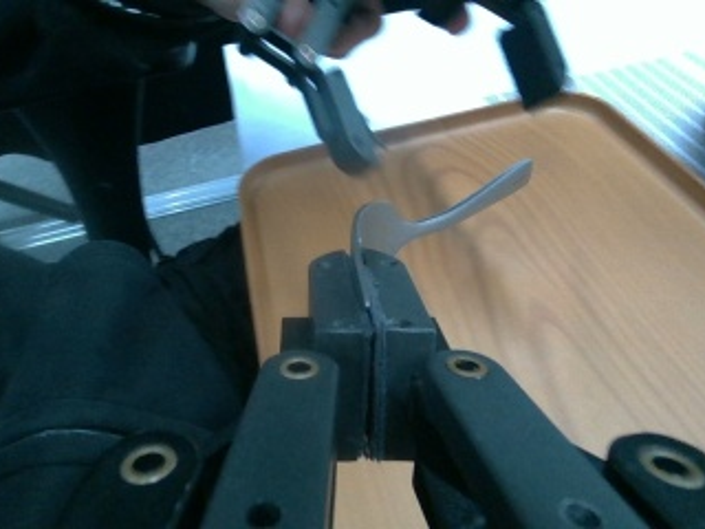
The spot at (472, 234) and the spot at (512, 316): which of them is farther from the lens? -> spot at (472, 234)
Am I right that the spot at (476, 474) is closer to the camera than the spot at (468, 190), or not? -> yep
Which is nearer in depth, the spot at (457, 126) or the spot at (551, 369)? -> spot at (551, 369)
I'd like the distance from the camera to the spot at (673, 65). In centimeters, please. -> 38.9
